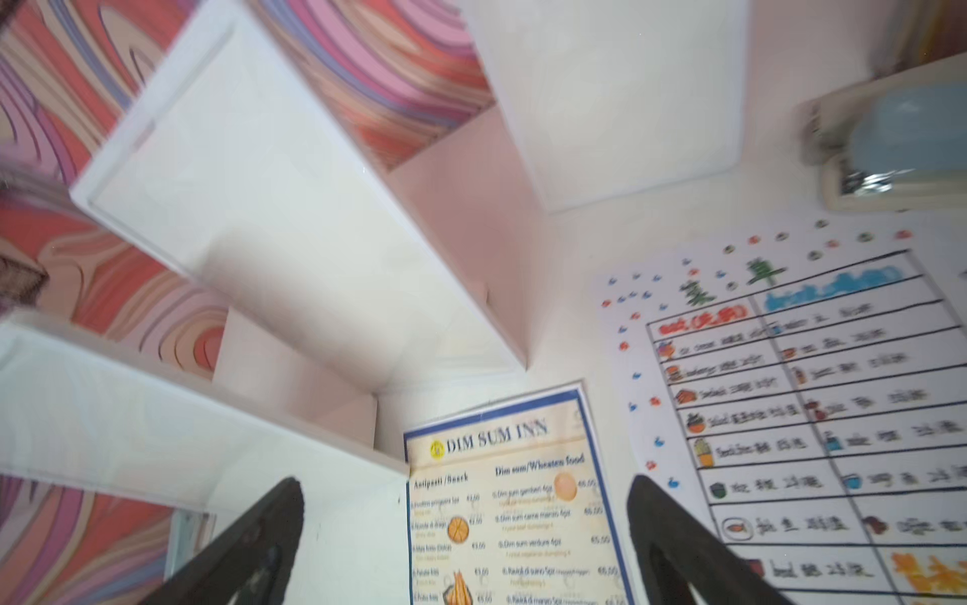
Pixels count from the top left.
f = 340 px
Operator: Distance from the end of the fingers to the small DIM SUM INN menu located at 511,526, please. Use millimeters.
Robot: My estimate: 236 millimeters.
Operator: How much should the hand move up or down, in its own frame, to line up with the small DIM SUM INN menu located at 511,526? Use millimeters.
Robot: The gripper should go 202 millimeters down.
